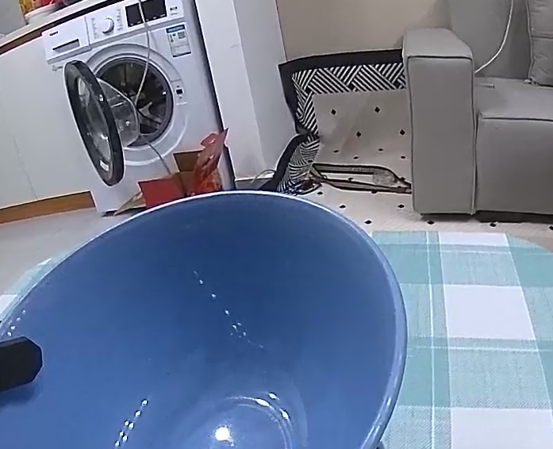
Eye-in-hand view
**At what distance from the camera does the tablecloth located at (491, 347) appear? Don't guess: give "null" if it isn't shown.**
13.8 inches

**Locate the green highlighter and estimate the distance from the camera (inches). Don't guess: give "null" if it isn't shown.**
null

